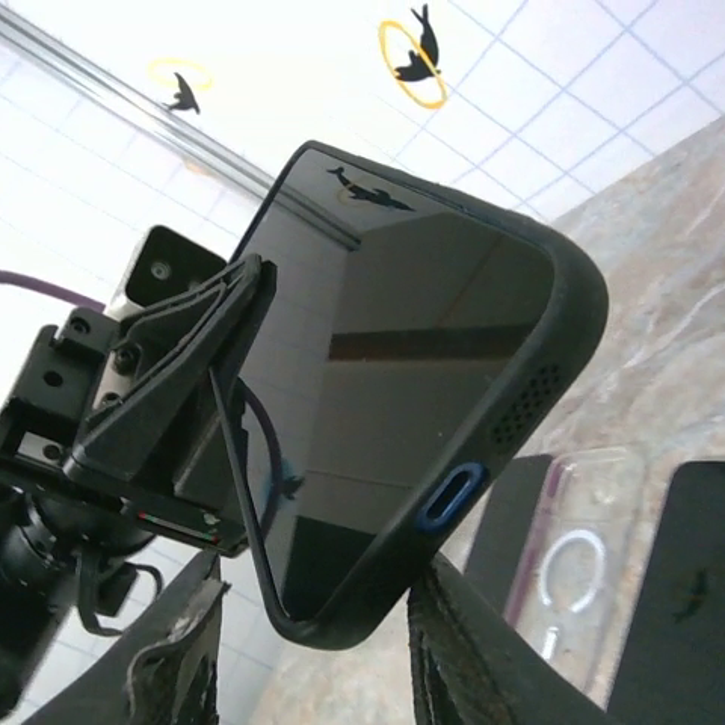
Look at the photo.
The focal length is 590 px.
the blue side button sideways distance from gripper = right: 20 mm
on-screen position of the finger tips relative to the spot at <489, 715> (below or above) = above
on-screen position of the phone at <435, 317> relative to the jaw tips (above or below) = above
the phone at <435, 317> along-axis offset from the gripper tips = 17 mm
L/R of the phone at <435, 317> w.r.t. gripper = right
